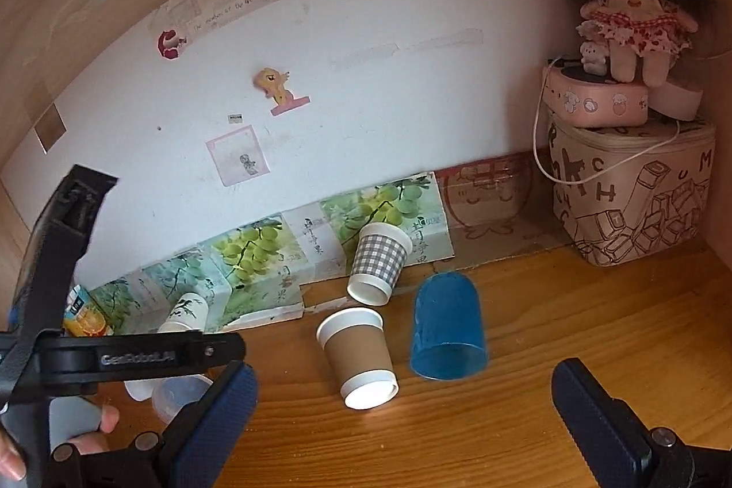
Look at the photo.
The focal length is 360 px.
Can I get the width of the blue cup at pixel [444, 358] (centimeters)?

Probably around 6.5 cm.

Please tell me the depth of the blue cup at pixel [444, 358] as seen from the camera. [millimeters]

Maybe 349 mm.

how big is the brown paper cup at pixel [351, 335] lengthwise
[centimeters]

Looks like 9.9 cm.

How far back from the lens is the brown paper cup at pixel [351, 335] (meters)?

About 0.330 m.

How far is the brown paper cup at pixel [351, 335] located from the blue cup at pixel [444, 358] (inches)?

I get 3.8 in.

